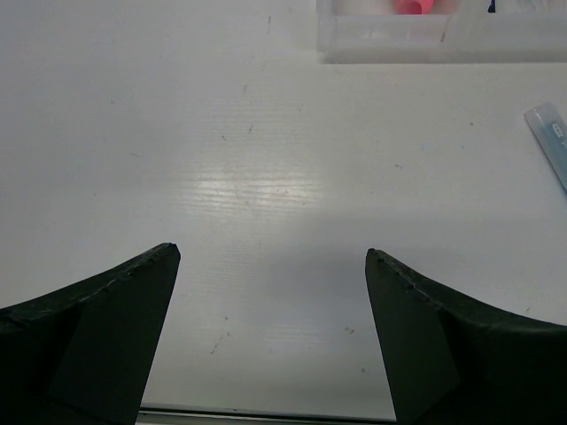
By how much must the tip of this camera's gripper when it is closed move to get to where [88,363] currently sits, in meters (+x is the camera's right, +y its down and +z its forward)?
(-0.042, 0.019, -0.065)

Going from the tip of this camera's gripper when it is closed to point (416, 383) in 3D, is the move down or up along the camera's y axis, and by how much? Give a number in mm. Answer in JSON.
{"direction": "down", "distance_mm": 28}

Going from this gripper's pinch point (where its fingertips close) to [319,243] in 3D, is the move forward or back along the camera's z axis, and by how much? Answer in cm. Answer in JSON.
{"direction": "forward", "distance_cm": 17.8}

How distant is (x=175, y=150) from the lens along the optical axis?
334 mm

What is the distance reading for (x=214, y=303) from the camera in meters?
0.333

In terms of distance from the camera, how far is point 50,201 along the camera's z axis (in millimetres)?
342

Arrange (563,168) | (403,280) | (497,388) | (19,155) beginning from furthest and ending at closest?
(19,155) → (563,168) → (403,280) → (497,388)

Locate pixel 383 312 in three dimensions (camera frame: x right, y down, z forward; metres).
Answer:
(0.035, 0.034, 0.122)

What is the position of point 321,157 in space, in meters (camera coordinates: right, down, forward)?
(0.035, -0.055, 0.326)

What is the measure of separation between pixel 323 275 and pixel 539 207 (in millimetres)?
206

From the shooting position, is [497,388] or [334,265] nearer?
[497,388]

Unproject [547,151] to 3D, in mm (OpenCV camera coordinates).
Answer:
(236, -57, 308)

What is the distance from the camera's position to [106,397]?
0.093 metres

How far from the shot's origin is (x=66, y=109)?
340 mm

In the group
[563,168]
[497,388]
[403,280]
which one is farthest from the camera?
[563,168]

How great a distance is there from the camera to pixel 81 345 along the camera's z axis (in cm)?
8.1

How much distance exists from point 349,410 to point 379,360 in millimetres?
56

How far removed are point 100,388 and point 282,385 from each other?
10.70 inches

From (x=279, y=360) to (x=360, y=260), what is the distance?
122 mm

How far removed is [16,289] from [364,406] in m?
0.361

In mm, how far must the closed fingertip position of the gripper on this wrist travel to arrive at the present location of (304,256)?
182

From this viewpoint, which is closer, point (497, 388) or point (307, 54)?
point (497, 388)

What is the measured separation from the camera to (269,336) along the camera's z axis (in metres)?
0.331

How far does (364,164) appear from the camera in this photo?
324 millimetres

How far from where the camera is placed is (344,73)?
0.324 meters

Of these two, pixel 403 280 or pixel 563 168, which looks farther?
pixel 563 168

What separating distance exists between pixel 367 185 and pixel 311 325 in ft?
0.464
